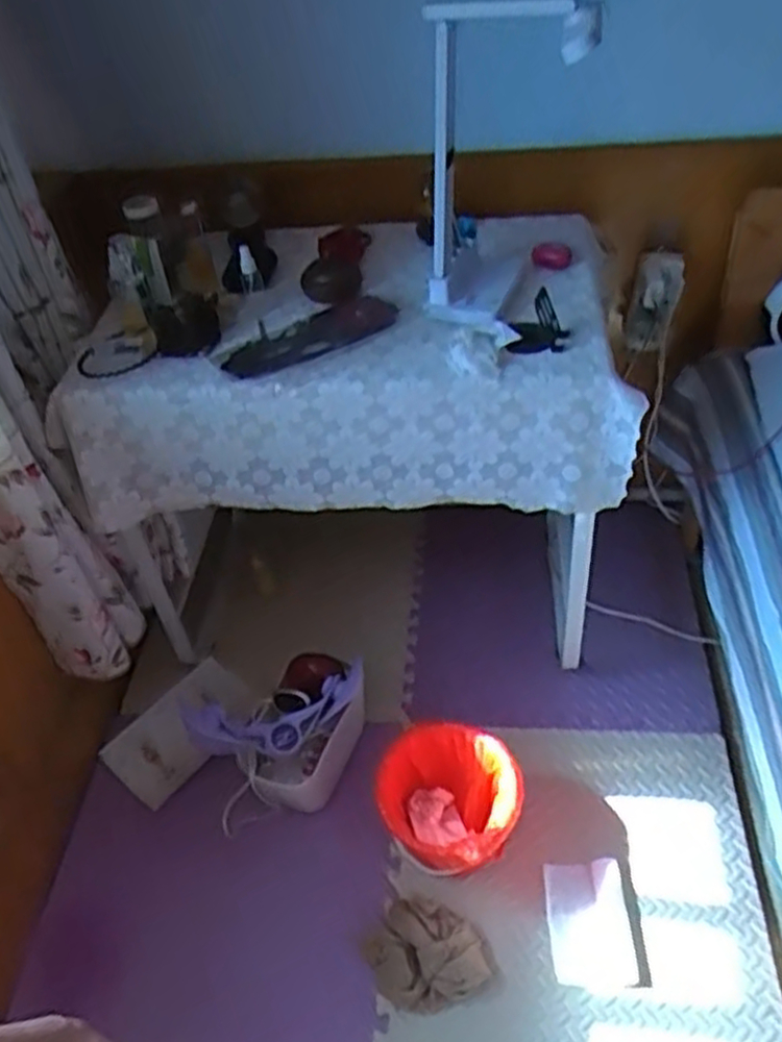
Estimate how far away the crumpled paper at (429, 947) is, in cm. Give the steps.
Edges: (362, 954), (492, 954)
True size: about 19.9 cm
Apparent size = 492 - 362 = 130 px
Focal length: about 810 px
Depth = focal length * true size / apparent size = 810 * 19.9 / 130 = 124.0 cm
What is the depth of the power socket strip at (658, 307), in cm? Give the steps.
Edges: (666, 251), (642, 352)
True size: about 17.6 cm
Apparent size = sqrt((666 - 642)^2 + (352 - 251)^2) = 104 px
Depth = focal length * true size / apparent size = 810 * 17.6 / 104 = 137.1 cm
